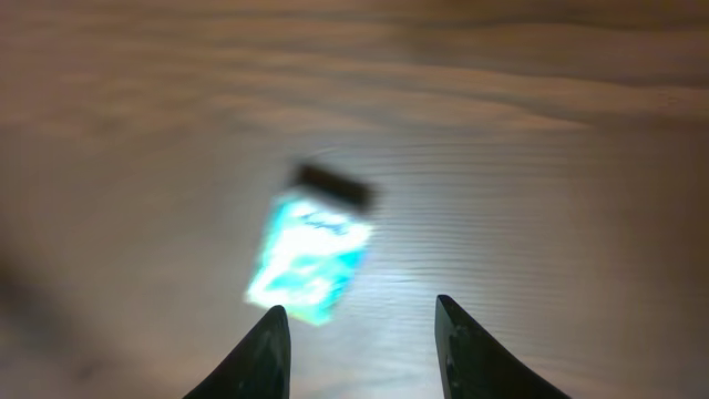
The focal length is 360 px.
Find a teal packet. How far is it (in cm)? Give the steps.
Location: (318, 228)
Opposite edges: (266, 229), (361, 261)
Size in the image = √((361 − 266)² + (261 − 229)²) = 100 px
Physical size ≈ 6.4 cm
Distance from the camera = focal length × physical size ÷ size in the image = 360 × 6.4 ÷ 100 = 23.0 cm
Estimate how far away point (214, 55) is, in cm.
20.0
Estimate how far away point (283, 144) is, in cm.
21.2
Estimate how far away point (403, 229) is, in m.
0.221
